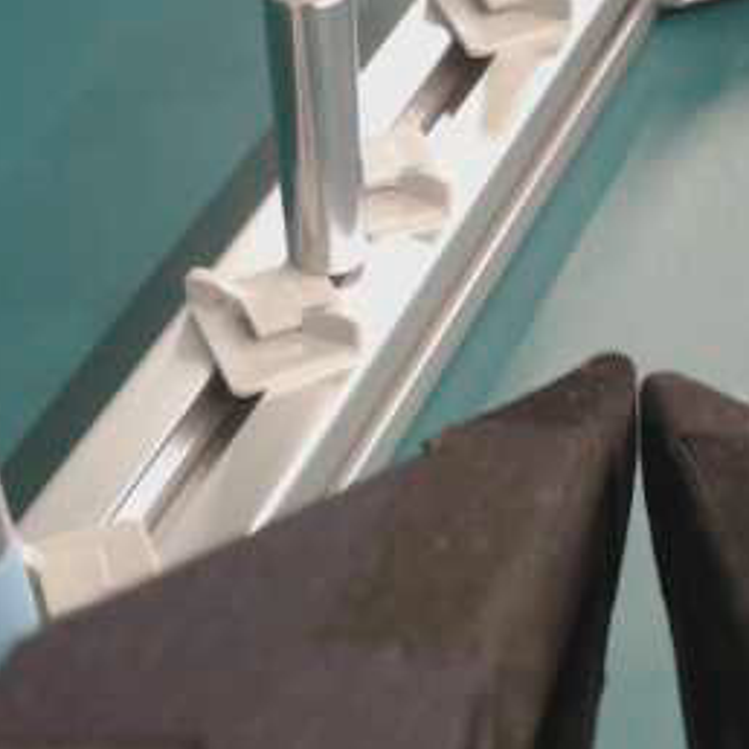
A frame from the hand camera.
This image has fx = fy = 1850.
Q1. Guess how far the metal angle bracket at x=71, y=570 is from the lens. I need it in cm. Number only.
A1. 22.3

